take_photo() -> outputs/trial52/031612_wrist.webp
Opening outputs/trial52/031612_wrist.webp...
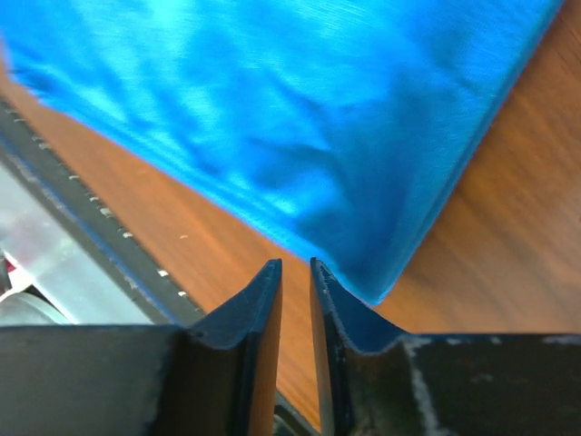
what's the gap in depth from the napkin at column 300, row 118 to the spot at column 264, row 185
about 3.1 cm
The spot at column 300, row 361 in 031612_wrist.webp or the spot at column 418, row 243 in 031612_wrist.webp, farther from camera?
the spot at column 300, row 361 in 031612_wrist.webp
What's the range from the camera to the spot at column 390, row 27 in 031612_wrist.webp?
about 9.3 cm
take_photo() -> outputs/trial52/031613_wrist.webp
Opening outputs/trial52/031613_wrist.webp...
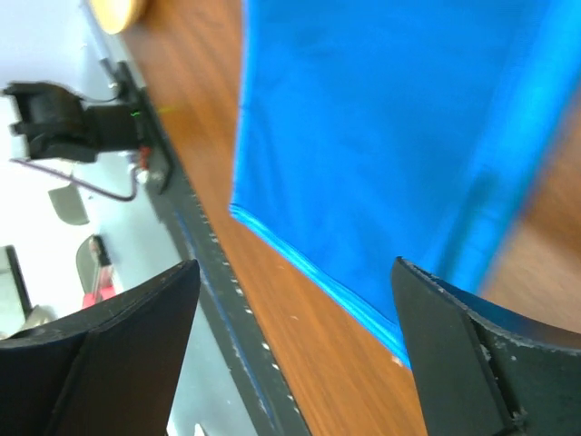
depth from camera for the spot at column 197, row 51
about 36.8 cm
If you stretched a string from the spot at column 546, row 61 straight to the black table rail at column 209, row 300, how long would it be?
about 41.9 cm
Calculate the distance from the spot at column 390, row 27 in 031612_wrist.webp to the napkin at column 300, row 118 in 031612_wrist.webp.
about 4.3 cm
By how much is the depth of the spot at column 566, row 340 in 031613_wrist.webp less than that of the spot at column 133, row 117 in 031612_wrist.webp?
11.9 cm
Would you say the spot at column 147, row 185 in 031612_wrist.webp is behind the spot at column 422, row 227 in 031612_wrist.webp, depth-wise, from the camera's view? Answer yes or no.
yes
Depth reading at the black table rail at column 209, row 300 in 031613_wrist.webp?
about 46.3 cm
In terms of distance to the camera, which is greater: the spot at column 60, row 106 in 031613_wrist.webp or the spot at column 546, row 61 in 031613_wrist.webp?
the spot at column 60, row 106 in 031613_wrist.webp
